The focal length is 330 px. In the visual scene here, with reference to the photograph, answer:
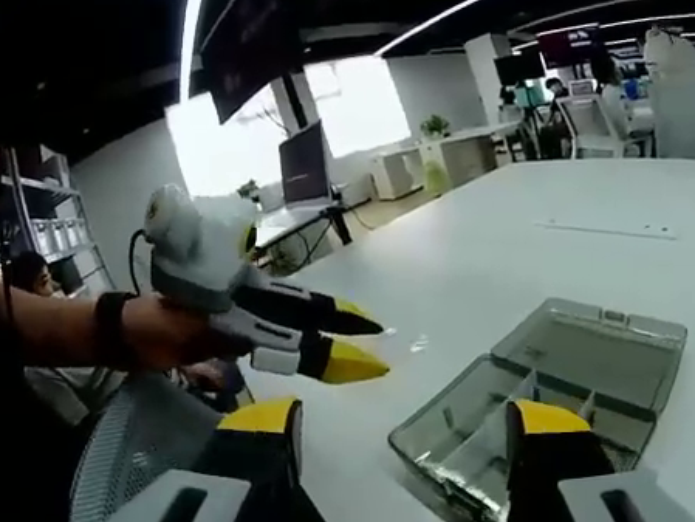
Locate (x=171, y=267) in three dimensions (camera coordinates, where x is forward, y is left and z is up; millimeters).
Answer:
(187, 114, -4)

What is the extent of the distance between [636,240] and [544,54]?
9.040 feet

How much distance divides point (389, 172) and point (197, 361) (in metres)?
4.676

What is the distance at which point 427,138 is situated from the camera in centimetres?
417.8

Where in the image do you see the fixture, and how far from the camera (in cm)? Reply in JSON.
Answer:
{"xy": [554, 392], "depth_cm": 19.9}

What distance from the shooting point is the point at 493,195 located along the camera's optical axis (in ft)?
2.808

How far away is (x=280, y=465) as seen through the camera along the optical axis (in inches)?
2.89

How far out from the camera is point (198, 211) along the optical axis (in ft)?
0.604

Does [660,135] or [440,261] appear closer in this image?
[440,261]

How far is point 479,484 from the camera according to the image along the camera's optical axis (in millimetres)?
187

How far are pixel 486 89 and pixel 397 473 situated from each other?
6.567 meters

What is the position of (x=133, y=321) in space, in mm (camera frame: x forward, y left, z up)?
(194, 154, -43)

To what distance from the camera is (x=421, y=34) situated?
460.5 cm

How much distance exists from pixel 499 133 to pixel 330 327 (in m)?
4.200

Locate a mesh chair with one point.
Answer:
[135,453]

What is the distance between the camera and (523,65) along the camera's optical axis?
9.853 ft

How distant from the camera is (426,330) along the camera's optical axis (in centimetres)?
40.6

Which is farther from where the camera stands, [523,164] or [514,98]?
[514,98]
